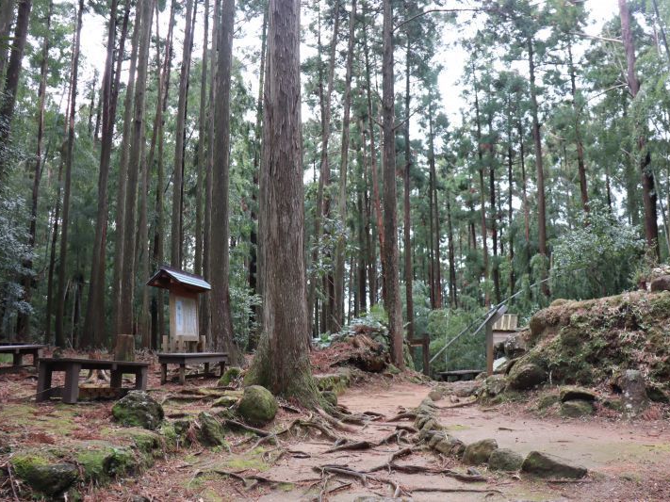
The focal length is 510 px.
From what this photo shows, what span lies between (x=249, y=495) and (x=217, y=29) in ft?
50.5

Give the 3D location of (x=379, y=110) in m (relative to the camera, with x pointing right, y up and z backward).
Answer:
(2.22, 7.02, -25.57)

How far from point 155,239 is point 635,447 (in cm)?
2294

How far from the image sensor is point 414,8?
16729mm

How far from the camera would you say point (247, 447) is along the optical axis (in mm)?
5416

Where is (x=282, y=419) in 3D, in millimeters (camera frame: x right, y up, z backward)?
(-653, -2091, -6381)

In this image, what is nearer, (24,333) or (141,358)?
(141,358)

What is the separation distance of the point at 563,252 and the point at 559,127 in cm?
860

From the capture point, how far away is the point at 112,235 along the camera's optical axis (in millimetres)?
26303

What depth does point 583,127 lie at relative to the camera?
2223 cm

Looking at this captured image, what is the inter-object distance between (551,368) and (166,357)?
20.3ft

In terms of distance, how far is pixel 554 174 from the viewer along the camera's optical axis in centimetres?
3224

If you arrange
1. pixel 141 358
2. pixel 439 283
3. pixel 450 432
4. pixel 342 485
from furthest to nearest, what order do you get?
pixel 439 283 > pixel 141 358 > pixel 450 432 > pixel 342 485

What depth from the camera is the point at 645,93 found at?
1453 cm

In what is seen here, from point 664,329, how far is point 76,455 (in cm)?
763

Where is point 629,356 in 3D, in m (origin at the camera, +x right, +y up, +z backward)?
(4.30, -1.54, -7.39)

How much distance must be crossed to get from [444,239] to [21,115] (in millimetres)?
34191

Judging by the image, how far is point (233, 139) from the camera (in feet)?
82.2

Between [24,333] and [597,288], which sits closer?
[597,288]

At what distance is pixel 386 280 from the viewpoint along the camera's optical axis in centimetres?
1435

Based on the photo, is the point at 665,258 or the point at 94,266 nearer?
the point at 94,266

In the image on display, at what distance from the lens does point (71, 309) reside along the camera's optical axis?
31709mm

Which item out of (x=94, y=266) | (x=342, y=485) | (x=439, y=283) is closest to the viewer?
(x=342, y=485)
